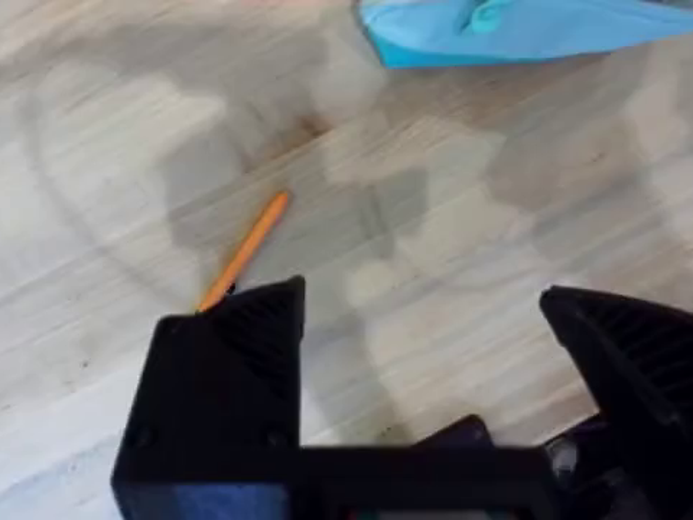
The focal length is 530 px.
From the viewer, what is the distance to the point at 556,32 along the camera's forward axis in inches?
13.86

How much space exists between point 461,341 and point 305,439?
15.8cm

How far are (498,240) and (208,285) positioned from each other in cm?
24.1

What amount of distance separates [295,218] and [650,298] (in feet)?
1.135

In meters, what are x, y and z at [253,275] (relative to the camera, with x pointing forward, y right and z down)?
(0.398, -0.071, 0.012)

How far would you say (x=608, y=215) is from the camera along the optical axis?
0.477 meters

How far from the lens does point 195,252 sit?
1.253 feet

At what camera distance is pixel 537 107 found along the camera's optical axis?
0.434m

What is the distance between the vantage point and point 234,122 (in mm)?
369

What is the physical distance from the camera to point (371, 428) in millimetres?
460

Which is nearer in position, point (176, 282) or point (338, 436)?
point (176, 282)

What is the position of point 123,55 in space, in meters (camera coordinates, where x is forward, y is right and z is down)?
(0.341, -0.148, -0.136)

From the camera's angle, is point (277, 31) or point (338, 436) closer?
point (277, 31)

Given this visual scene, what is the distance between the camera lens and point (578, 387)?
51.3 centimetres

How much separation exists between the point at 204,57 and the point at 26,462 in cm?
33.0

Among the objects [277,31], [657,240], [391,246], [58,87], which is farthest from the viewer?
[657,240]

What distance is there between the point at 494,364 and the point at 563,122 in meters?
0.213

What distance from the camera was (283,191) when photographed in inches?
15.30

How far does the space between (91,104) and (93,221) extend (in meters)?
0.079

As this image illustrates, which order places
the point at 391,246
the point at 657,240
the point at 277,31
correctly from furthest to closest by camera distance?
1. the point at 657,240
2. the point at 391,246
3. the point at 277,31

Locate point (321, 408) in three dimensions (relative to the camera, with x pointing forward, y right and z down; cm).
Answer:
(44.1, -2.2, 12.4)

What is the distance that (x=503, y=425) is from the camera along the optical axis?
1.637 feet

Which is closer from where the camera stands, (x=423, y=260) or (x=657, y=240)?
(x=423, y=260)
